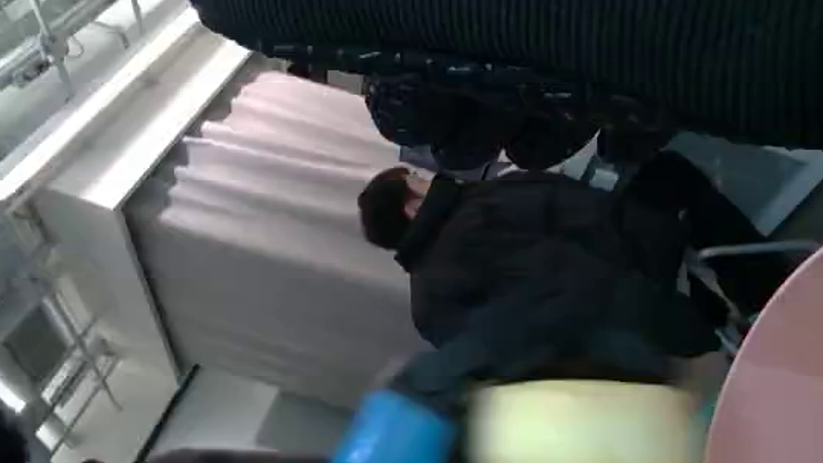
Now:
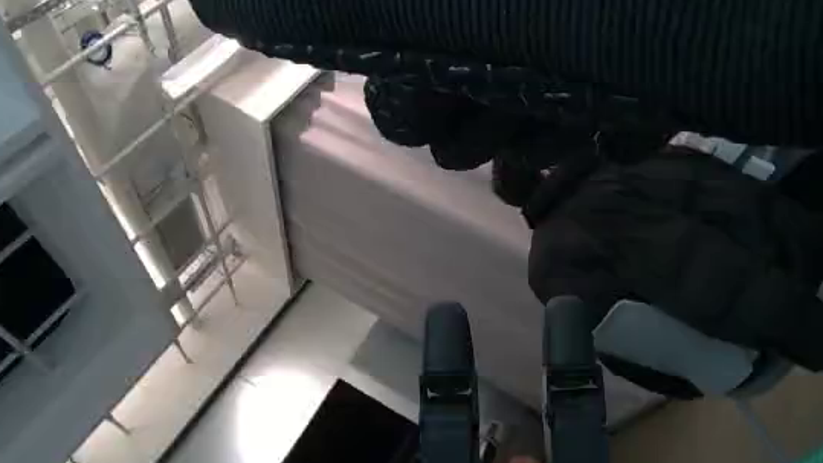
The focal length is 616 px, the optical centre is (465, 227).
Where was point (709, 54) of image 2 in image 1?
on the gripper
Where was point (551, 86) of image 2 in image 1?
on the gripper
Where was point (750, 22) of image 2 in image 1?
on the gripper
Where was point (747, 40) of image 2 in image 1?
on the gripper
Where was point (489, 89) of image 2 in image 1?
on the gripper
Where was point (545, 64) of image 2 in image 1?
on the gripper
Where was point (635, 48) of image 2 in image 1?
on the gripper
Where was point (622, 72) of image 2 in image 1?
on the gripper
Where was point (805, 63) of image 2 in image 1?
on the gripper
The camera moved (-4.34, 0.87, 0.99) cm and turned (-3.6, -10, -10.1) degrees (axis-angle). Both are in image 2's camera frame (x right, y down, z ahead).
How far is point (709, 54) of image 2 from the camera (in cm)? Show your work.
Same point in image 1: it moves with the camera, so can't triangulate
Depth ~ 6.5 cm
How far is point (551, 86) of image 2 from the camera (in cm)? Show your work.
Same point in image 1: it moves with the camera, so can't triangulate
Depth ~ 7.5 cm
